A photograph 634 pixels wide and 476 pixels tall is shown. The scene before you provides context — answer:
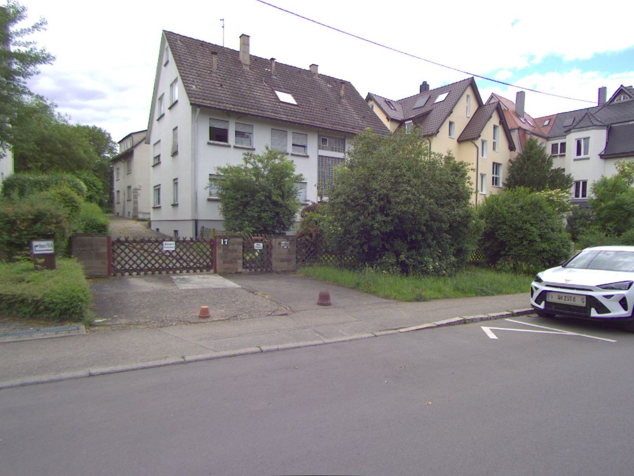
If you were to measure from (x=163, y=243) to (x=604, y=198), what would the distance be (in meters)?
28.4

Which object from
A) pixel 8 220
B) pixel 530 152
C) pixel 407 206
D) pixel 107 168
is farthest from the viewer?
pixel 107 168

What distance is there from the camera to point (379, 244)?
11.9 metres

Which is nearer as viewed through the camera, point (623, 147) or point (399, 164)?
point (399, 164)

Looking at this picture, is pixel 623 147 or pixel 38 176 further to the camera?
pixel 623 147

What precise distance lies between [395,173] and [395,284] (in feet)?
14.0

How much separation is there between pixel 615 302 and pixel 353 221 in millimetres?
6669

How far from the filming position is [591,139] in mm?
36715

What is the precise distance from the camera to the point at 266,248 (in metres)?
12.7

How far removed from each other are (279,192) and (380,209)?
6.43m

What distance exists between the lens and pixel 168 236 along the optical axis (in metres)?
13.5

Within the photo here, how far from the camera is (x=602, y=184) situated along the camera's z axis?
2675 centimetres

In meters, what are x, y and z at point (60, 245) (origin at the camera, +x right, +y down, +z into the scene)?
(-3.99, 0.11, 6.10)

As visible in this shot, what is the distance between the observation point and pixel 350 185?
11814mm

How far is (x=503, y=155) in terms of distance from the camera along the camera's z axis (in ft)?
118

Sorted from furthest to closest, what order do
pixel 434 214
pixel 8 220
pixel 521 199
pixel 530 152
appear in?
pixel 530 152
pixel 521 199
pixel 434 214
pixel 8 220

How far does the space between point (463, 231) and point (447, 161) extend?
283 centimetres

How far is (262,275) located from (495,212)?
1148cm

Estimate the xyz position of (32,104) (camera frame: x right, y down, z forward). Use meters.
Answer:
(-11.35, -5.10, 15.70)

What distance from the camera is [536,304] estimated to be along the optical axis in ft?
22.7

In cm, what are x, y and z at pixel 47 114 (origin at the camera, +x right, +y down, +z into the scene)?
(-2473, -1085, 3602)

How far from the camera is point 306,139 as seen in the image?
933 inches

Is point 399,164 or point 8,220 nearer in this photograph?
point 8,220
